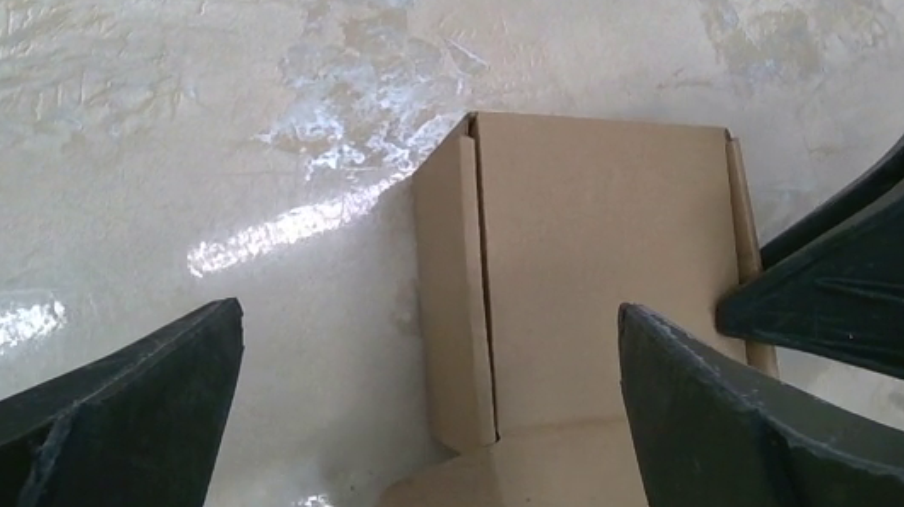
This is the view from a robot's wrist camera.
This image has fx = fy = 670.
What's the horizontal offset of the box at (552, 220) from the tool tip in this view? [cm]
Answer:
Right by 3.7 cm.
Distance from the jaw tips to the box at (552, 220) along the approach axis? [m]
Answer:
0.059 m.
